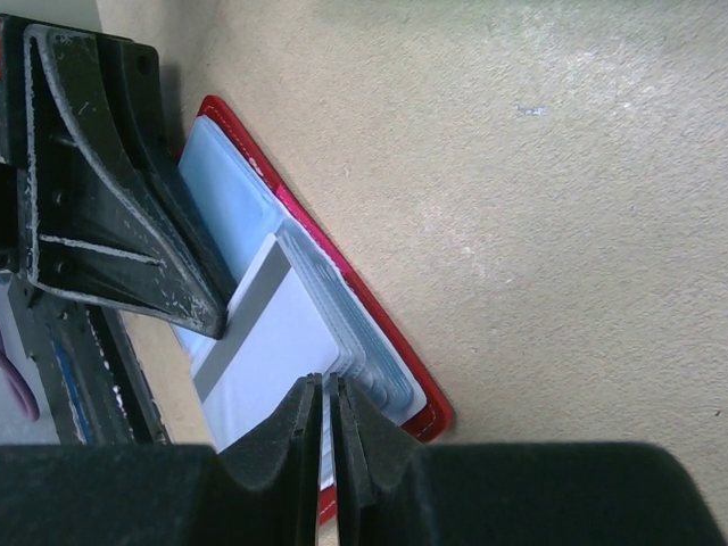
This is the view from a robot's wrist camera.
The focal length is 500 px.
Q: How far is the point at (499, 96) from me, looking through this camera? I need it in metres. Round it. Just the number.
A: 0.13
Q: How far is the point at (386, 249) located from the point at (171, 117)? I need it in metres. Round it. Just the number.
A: 0.14
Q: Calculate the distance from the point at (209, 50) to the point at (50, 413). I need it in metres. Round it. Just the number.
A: 0.31
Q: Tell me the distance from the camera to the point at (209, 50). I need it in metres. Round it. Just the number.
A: 0.21
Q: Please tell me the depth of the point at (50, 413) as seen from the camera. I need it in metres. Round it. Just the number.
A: 0.36
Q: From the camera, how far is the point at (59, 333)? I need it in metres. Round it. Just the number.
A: 0.34
